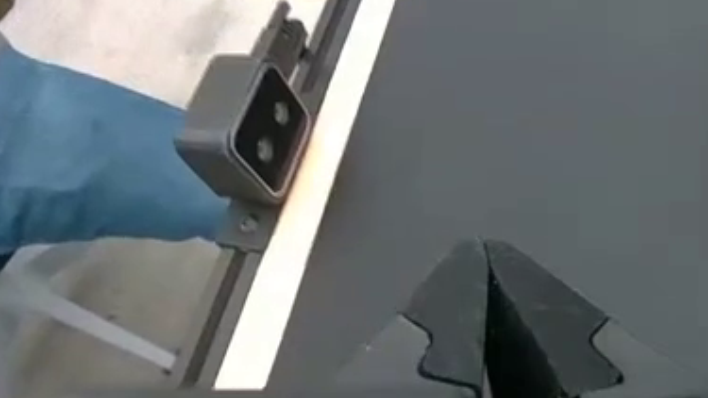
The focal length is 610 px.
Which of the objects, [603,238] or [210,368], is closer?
[603,238]

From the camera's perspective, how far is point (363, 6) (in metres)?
0.309

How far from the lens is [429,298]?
0.263 feet

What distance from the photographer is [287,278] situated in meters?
0.251

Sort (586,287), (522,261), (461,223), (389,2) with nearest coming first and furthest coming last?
(522,261)
(586,287)
(461,223)
(389,2)

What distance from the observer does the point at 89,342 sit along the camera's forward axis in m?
1.220

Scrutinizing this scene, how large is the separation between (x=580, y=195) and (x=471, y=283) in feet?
0.543

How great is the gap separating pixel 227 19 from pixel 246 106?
1.402 m

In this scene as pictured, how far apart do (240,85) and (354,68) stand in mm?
74

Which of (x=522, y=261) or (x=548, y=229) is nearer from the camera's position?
(x=522, y=261)

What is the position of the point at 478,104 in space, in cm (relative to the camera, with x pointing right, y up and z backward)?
(5.5, 4.2, -26.4)

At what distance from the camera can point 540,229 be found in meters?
0.231

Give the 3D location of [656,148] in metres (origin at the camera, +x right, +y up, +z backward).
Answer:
(0.121, 0.020, -0.232)

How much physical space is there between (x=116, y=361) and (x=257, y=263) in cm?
104.1

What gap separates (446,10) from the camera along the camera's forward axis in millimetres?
293

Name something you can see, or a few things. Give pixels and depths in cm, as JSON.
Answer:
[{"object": "clamp", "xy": [261, 136], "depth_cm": 24.1}]

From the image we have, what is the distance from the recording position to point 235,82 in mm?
236

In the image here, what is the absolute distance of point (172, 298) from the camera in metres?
1.225
